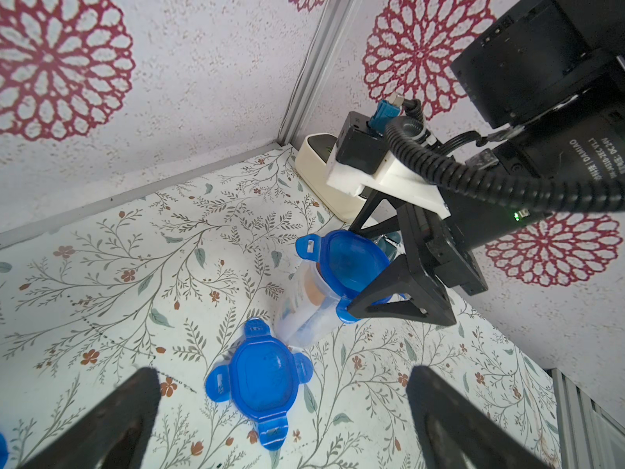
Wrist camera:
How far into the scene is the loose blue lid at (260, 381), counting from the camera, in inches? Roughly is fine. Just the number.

12

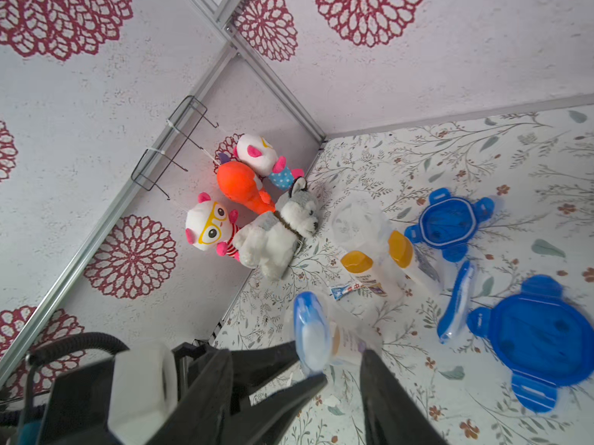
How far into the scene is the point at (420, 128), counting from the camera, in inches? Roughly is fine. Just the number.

22

